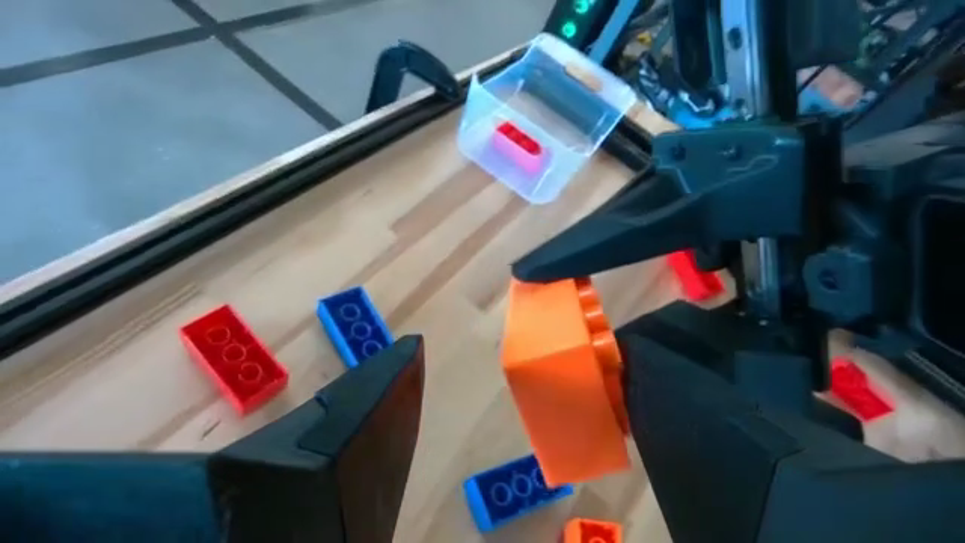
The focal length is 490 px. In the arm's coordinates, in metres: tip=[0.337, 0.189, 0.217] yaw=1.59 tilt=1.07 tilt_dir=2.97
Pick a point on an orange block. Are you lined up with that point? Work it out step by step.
Orange block: pixel (561, 353)
Going straight down, the gripper lands at: (530, 361)
Error right in the image ~ 0.005 m
Error up in the image ~ 0.000 m
Image right, in the arm's axes = (cos(yaw), sin(yaw)) = (cos(1.59), sin(1.59)) = (-0.019, 1.000)
Image up, in the arm's axes = (-sin(yaw), cos(yaw)) = (-1.000, -0.019)
Move = error right * image right + error up * image up = 0.005 * (-0.019, 1.000) + 0.000 * (-1.000, -0.019) = (0.000, 0.005) m
New position = tip + move = (0.337, 0.189) + (0.000, 0.005) = (0.337, 0.194) m
Length of the move = sqrt(0.000**2 + 0.005**2) = 0.005 m
Lined up (within 0.02 m)? 0.005 < 0.02, so yes
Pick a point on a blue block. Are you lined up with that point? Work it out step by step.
Blue block: pixel (507, 490)
Going straight down, the gripper lands at: (530, 361)
Error right in the image ~ 0.080 m (measured parallel to the ground, though from here the point appears left of the landing spot)
Error up in the image ~ 0.036 m (measured parallel to the ground, though from here the point appears below the landing spot)
Image right, in the arm's axes = (cos(yaw), sin(yaw)) = (cos(1.59), sin(1.59)) = (-0.019, 1.000)
Image up, in the arm's axes = (-sin(yaw), cos(yaw)) = (-1.000, -0.019)
Move = error right * image right + error up * image up = 0.080 * (-0.019, 1.000) + 0.036 * (-1.000, -0.019) = (-0.038, 0.079) m
New position = tip + move = (0.337, 0.189) + (-0.038, 0.079) = (0.299, 0.268) m
Length of the move = sqrt((-0.038)**2 + 0.079**2) = 0.088 m
Lined up (within 0.02 m)? 0.088 >= 0.02, so no
